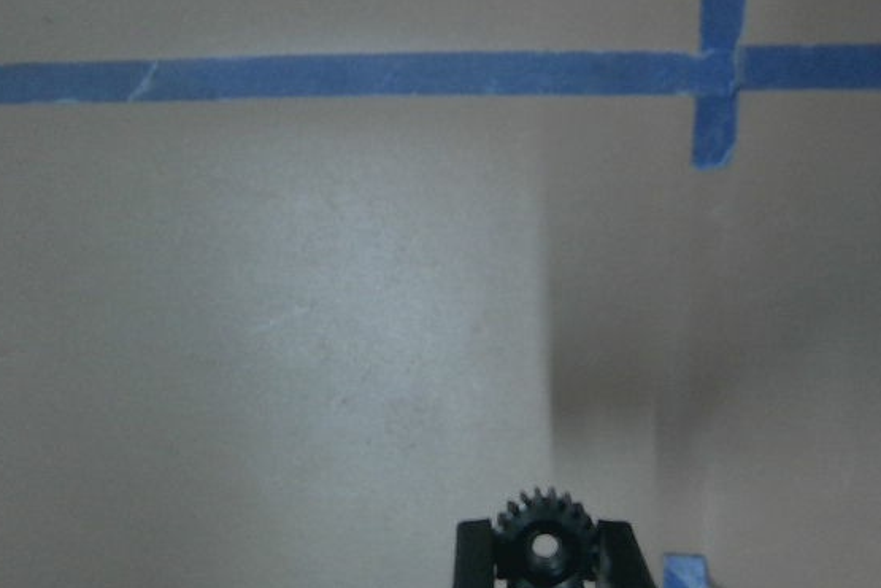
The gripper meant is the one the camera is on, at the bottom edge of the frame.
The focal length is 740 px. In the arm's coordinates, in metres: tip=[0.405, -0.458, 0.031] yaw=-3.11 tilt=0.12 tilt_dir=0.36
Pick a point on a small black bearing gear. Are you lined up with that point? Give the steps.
Small black bearing gear: pixel (546, 539)
Going straight down, the gripper lands at: (543, 568)
Gap right in the image ≈ 0.000 m
Gap up in the image ≈ 0.002 m
Image right, in the arm's axes = (cos(yaw), sin(yaw)) = (cos(-3.11), sin(-3.11)) = (-1.000, -0.032)
Image up, in the arm's axes = (-sin(yaw), cos(yaw)) = (0.032, -1.000)
Move = gap right × image right + gap up × image up = 0.000 × (-1.000, -0.032) + 0.002 × (0.032, -1.000) = (0.000, -0.002) m
New position = tip + move = (0.405, -0.458) + (0.000, -0.002) = (0.405, -0.460) m
Length of the move = √(0.000² + (-0.002)²) = 0.002 m
Lined up (within 0.02 m)? 0.002 < 0.02, so yes
